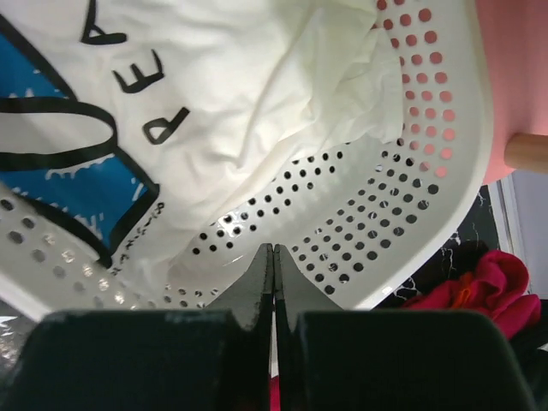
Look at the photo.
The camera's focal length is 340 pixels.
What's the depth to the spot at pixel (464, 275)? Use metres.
0.346m
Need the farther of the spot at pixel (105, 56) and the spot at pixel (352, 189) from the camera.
the spot at pixel (352, 189)
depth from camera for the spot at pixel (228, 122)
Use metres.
0.205m
